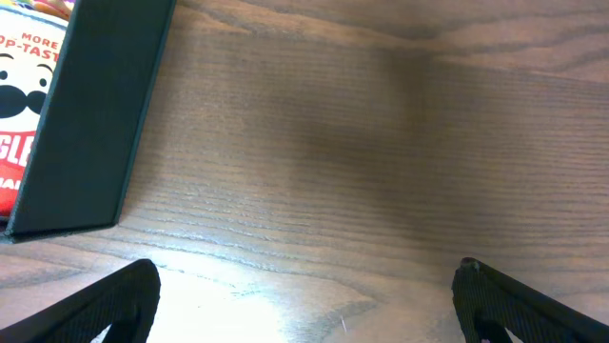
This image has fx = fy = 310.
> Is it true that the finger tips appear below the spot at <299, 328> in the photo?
no
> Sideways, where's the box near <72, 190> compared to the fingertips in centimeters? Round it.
left by 11
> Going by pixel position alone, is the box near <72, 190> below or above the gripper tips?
above
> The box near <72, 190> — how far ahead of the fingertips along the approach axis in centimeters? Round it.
6
